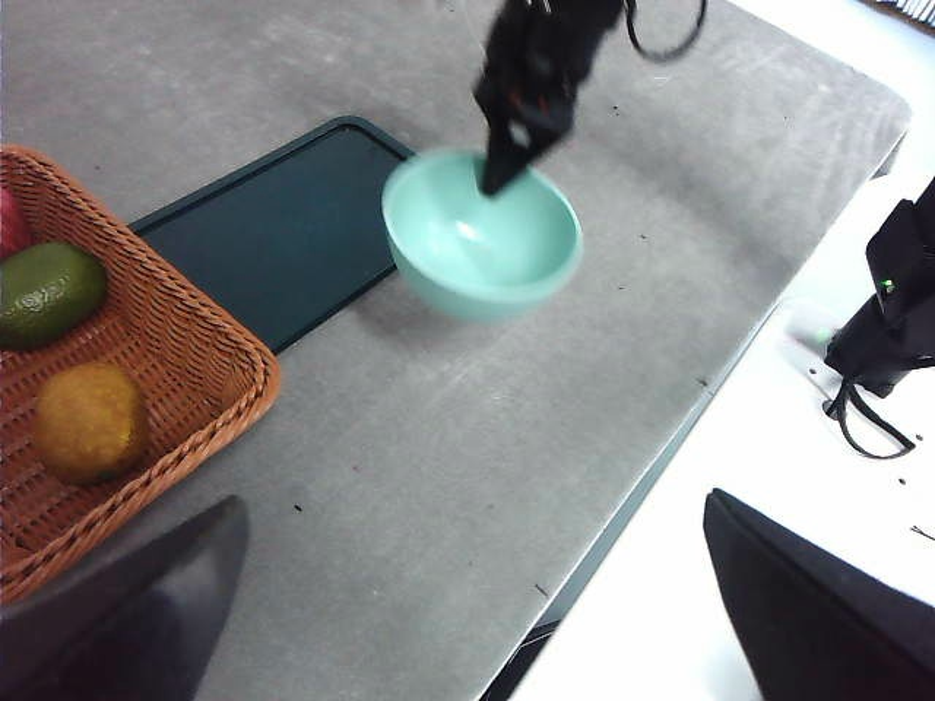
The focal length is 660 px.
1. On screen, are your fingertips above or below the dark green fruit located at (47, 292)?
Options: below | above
below
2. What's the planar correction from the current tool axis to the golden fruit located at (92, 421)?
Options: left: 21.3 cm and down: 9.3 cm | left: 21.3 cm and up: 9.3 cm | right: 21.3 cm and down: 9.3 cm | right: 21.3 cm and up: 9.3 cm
left: 21.3 cm and down: 9.3 cm
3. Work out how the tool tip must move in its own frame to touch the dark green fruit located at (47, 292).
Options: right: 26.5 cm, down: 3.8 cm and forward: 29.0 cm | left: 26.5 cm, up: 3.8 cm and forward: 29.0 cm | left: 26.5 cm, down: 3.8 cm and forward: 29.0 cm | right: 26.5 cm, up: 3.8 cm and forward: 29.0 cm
left: 26.5 cm, down: 3.8 cm and forward: 29.0 cm
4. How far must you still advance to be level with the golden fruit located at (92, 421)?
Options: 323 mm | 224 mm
224 mm
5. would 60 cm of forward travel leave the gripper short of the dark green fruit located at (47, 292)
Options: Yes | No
No
